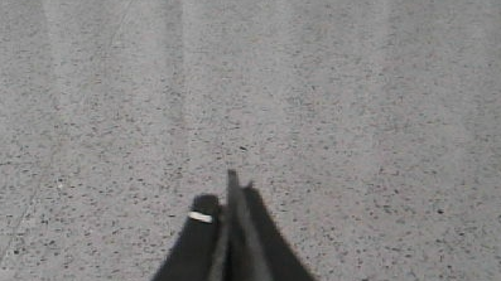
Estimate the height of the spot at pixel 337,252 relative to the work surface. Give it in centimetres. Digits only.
0.0

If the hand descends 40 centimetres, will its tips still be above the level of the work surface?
no

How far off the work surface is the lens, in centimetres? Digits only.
24.0

